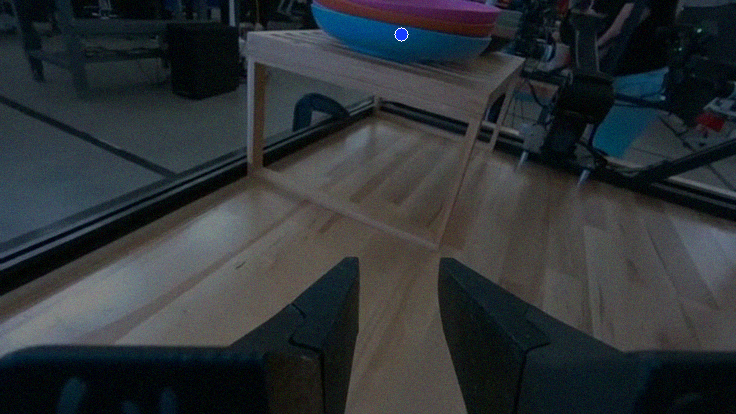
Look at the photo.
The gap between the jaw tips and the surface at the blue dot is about 27.9 cm.
